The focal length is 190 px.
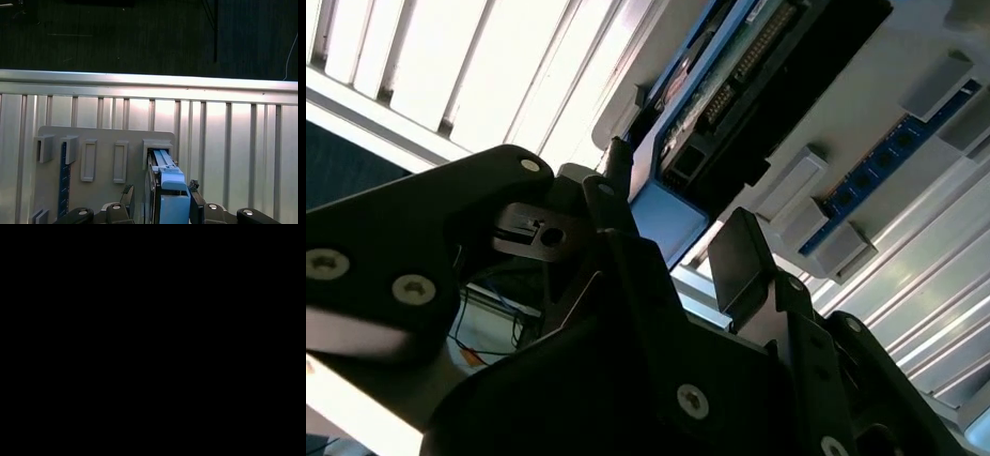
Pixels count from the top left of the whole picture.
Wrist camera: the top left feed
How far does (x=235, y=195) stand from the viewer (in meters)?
0.284

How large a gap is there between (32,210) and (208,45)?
44.39 inches

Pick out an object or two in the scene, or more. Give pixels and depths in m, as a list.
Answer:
- blue rail (170, 201): 0.125 m

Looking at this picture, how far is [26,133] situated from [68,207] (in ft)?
0.420

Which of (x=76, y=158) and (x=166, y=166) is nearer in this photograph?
(x=166, y=166)

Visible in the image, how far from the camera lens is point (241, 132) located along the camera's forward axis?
286 millimetres

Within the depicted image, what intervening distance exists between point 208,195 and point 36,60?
117.7cm

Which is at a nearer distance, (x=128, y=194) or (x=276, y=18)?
(x=128, y=194)

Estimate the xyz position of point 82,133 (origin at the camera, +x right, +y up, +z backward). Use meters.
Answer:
(-0.098, -0.028, -0.274)

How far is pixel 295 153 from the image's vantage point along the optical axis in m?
0.286

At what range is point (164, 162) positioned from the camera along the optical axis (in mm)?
182

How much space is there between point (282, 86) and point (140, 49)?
90.5 cm

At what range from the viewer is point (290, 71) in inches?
43.80

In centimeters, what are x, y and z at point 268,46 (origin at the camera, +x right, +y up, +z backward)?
(73.8, 41.4, -111.8)

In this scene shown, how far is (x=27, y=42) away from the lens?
1076mm

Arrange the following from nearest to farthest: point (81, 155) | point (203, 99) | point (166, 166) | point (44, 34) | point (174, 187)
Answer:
point (174, 187)
point (166, 166)
point (81, 155)
point (203, 99)
point (44, 34)

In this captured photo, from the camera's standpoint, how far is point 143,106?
0.284 metres

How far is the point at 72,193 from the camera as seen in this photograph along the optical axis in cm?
27.2
